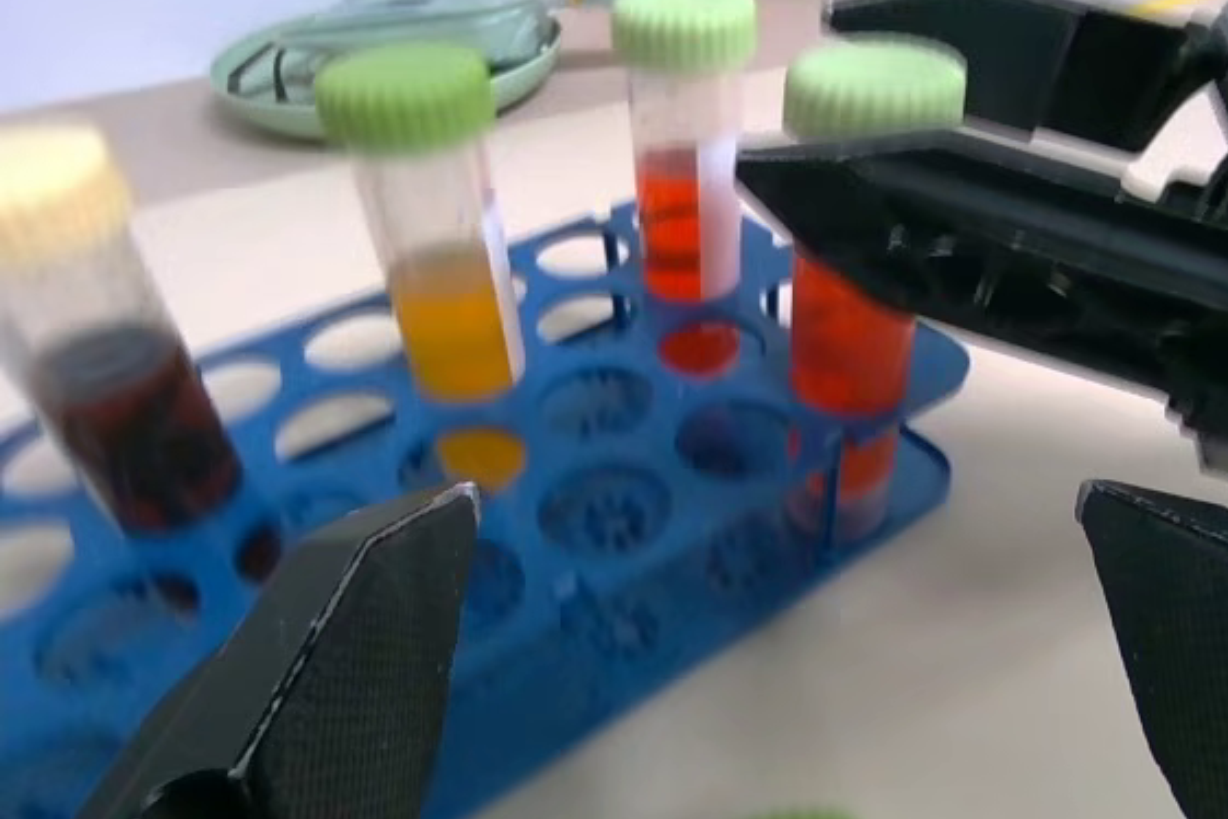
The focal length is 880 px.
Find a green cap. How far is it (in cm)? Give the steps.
Pixel: (406, 95)
Edges: (316, 105), (490, 92)
Span in the image = sqrt((490 - 316)^2 + (105 - 92)^2) = 174 px
Real span ≈ 3.3 cm
Depth = focal length * real span / span in the image = 880 * 3.3 / 174 = 16.7 cm
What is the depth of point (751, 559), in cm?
21.4
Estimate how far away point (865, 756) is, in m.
0.183
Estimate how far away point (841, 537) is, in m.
0.220
